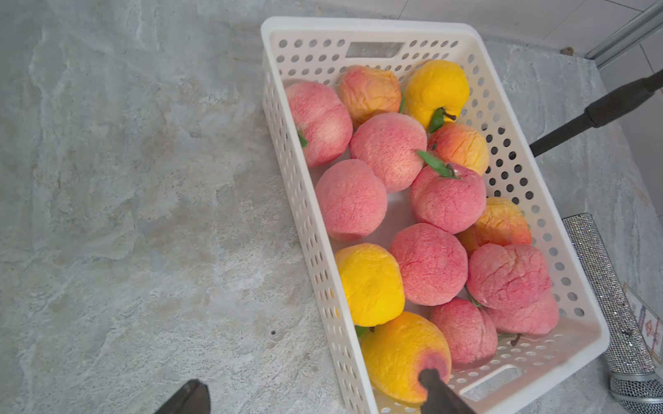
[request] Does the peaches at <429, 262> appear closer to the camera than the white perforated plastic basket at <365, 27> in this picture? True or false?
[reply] true
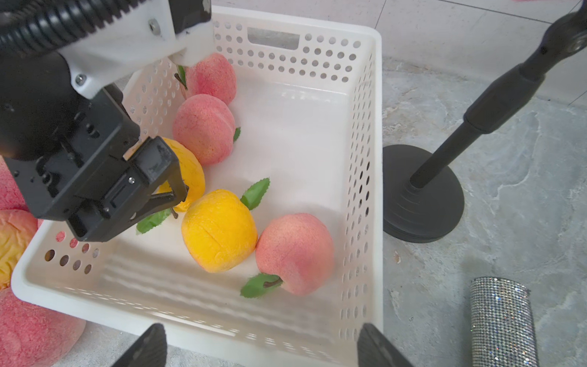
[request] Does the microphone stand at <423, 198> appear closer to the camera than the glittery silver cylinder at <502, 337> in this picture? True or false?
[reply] false
